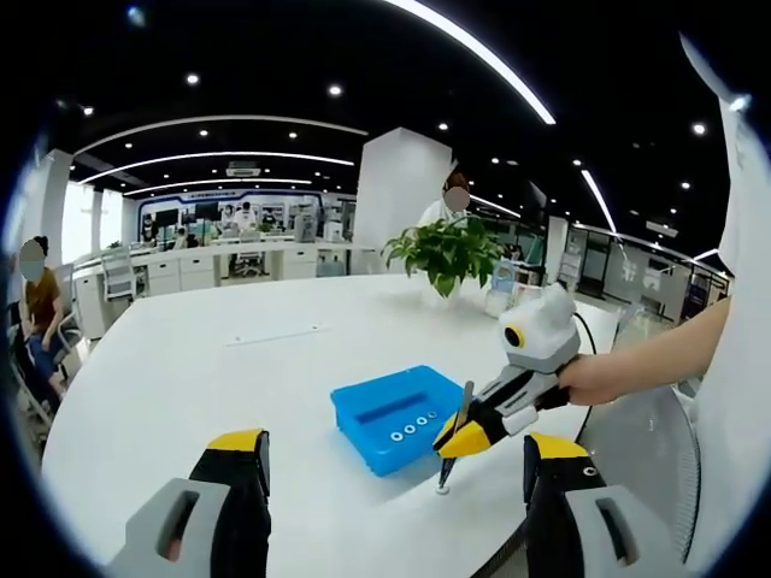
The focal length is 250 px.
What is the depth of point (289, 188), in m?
4.90
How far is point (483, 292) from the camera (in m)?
1.23
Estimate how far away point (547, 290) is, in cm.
22.0
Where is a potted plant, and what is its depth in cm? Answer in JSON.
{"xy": [451, 252], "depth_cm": 72.6}
